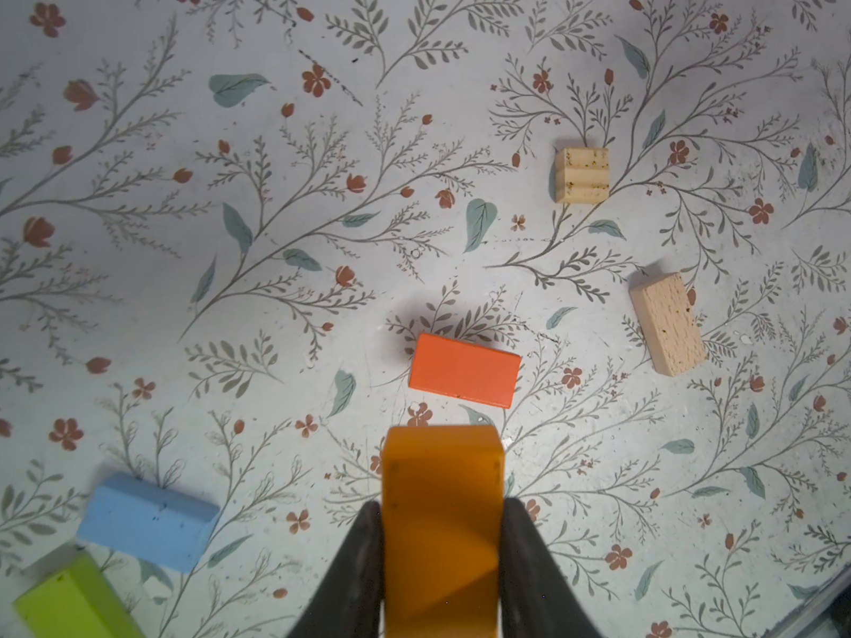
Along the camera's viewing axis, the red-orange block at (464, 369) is 0.201 metres out.
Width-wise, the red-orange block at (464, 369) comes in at 0.030 metres.
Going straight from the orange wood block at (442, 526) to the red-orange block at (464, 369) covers 0.120 metres.
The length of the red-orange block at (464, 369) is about 0.060 metres.
